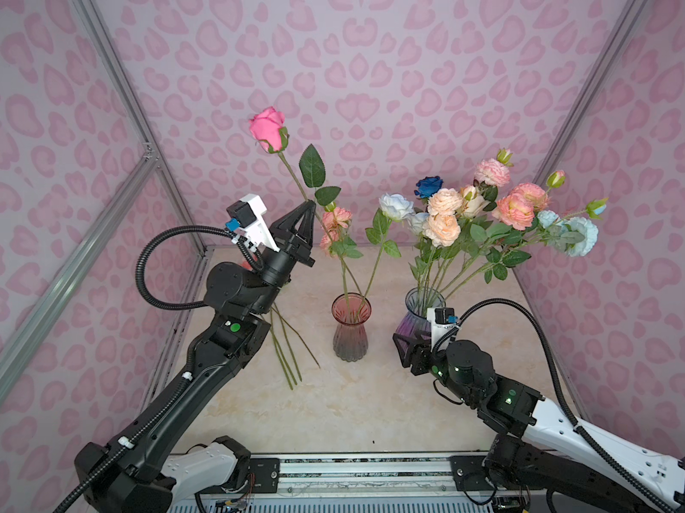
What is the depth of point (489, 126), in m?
0.923
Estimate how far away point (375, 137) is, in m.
0.952
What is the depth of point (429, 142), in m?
0.964
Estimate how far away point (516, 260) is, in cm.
67.0
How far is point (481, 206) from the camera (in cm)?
69.3
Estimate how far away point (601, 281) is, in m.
0.844
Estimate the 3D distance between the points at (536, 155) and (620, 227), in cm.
33.1
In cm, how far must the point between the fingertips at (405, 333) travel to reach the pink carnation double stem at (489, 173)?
39.4
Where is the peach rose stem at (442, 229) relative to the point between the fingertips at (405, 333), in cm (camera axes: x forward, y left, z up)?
-8.0, -6.1, 23.2
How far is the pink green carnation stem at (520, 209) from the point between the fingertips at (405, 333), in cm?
35.2
